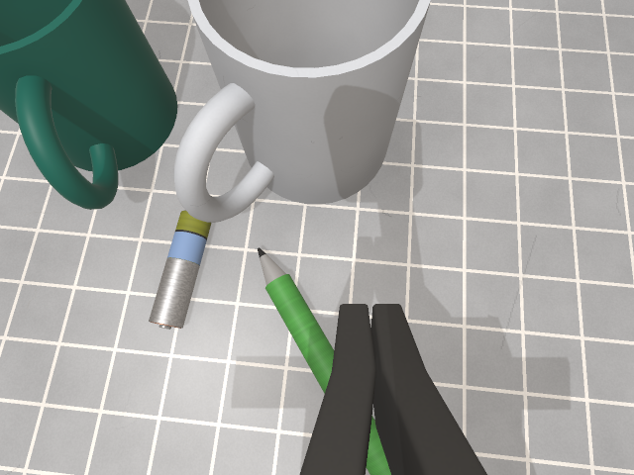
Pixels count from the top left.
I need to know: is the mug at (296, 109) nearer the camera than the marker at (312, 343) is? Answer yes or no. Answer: Yes
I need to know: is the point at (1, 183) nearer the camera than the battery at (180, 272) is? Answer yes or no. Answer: No
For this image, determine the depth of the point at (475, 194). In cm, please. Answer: 20.0 cm
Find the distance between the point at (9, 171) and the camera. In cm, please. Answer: 20.8 cm
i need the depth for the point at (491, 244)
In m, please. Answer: 0.192 m
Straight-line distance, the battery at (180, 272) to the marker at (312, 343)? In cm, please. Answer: 6.3 cm
